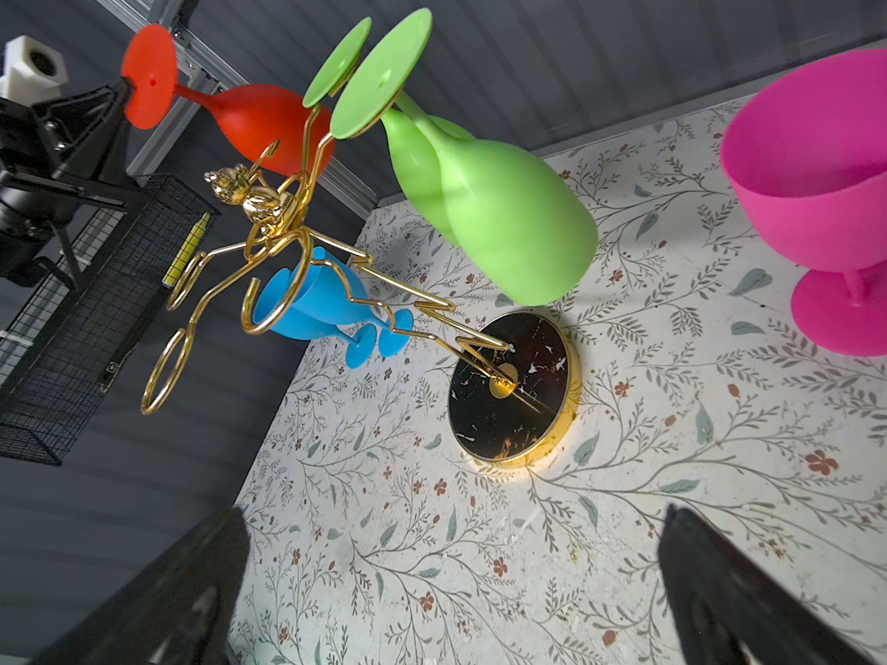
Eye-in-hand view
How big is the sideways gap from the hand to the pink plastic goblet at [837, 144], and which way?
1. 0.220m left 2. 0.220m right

2.

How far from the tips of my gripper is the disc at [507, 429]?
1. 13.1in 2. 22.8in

1.

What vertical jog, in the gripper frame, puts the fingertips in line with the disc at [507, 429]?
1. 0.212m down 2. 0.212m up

1.

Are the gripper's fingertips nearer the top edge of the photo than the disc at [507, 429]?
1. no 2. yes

1.

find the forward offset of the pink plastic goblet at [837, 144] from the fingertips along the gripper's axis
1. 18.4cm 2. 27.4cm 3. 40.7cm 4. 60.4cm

1.

